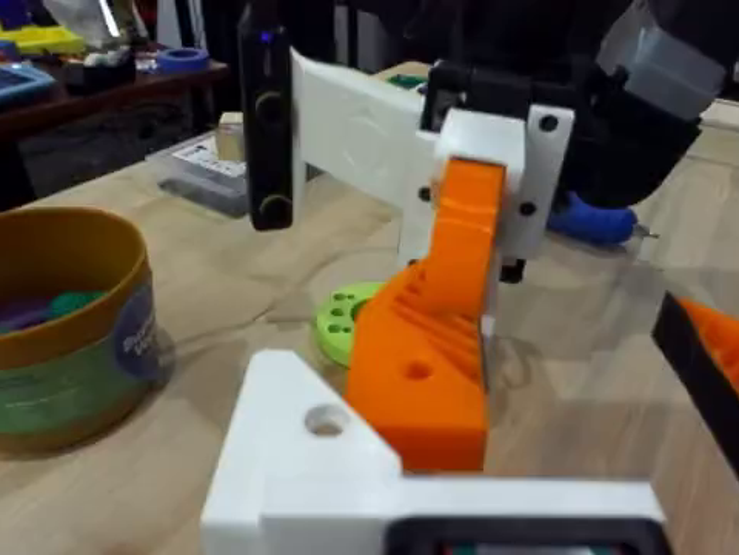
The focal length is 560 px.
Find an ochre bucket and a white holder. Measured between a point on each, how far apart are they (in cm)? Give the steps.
Ochre bucket: at (36, 333), depth ≈ 27.8 cm
White holder: at (302, 447), depth ≈ 7.7 cm
Difference in the image plane ≈ 16.7 cm
Depth difference = 27.8 - 7.7 = 20.1 cm
Distance = sqrt(difference in the image plane^2 + depth difference^2) = sqrt(16.7^2 + 20.1^2) = 26.1 cm
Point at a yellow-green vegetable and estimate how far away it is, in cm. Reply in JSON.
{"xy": [339, 315], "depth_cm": 41.3}
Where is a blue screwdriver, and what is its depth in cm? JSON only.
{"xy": [587, 221], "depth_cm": 53.6}
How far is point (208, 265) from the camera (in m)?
0.49
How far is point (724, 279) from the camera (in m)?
0.51
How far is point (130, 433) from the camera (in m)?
0.34
